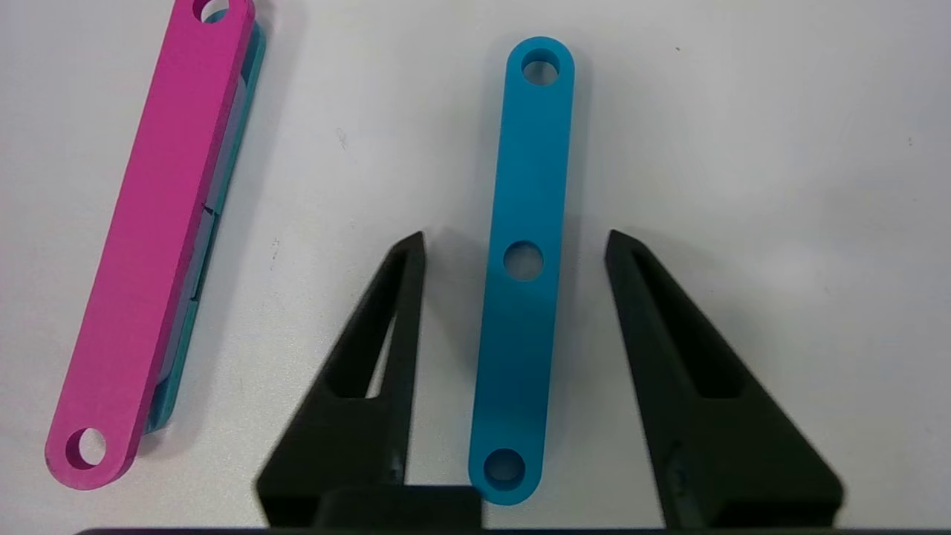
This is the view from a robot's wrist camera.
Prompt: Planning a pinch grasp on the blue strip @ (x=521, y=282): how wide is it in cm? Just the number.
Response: 1.7

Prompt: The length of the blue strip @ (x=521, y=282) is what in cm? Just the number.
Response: 11.1

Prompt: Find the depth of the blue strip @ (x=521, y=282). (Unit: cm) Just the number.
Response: 11.3

